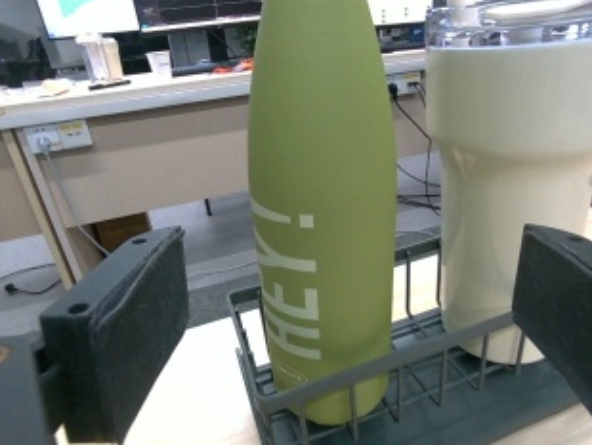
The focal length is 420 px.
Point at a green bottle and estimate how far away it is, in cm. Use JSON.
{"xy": [323, 180], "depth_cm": 16.7}
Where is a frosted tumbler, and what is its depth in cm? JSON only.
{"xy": [533, 56], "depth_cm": 17.6}
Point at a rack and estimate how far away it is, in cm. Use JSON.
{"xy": [461, 400], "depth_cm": 27.3}
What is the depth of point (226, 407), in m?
0.310
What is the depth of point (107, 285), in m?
0.072
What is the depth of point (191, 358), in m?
0.361
